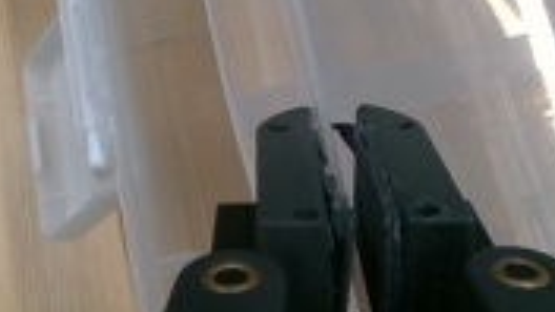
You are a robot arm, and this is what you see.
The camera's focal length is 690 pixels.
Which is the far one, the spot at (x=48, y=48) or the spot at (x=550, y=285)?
the spot at (x=48, y=48)
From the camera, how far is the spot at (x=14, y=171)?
about 28.4cm
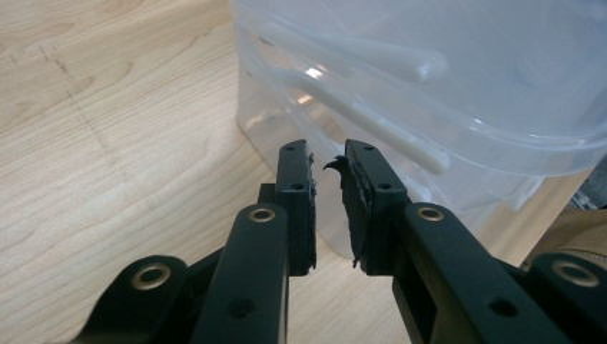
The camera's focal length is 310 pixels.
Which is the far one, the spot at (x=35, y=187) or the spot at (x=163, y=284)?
the spot at (x=35, y=187)
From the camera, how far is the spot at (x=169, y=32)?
about 29.0cm
